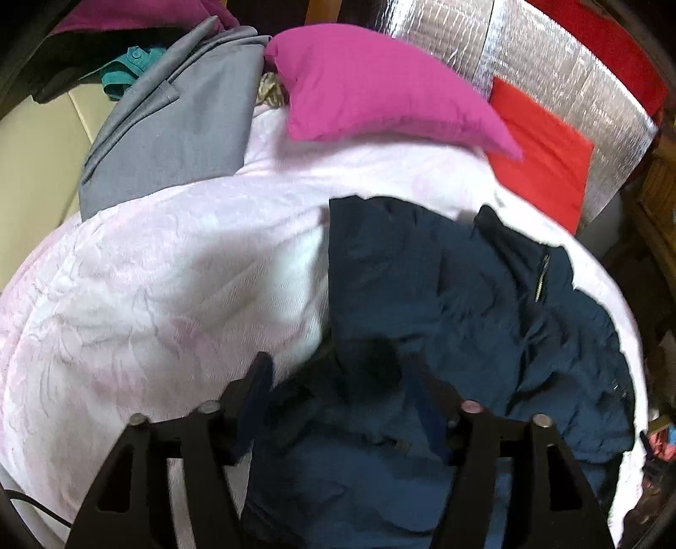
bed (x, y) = (148, 296)
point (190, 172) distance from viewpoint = 27 centimetres
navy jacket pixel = (456, 304)
